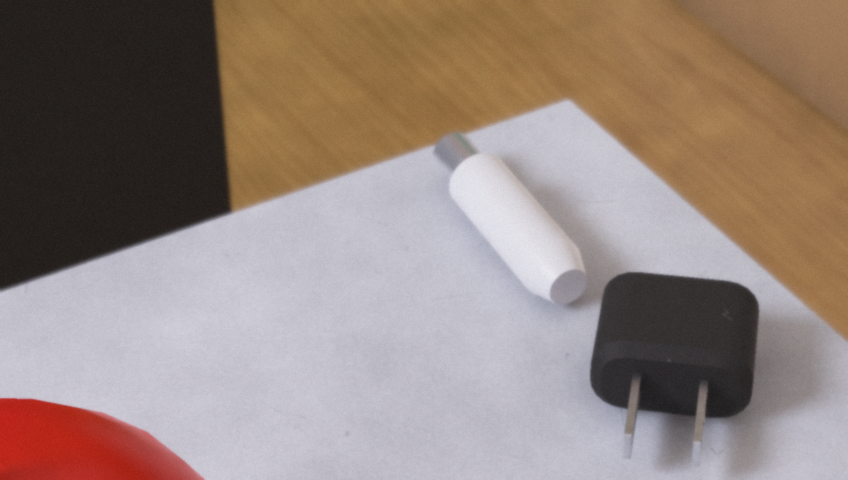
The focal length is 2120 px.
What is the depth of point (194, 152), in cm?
75.8
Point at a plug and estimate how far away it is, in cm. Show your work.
Location: (511, 220)
Edge pixels: (486, 238), (533, 197)
Span in pixels = sqrt((533 - 486)^2 + (238 - 197)^2) = 62 px
Actual span: about 1.3 cm
Depth = focal length * actual span / span in pixels = 2120 * 1.3 / 62 = 44.5 cm
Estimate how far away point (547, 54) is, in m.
1.833
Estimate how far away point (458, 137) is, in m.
0.467
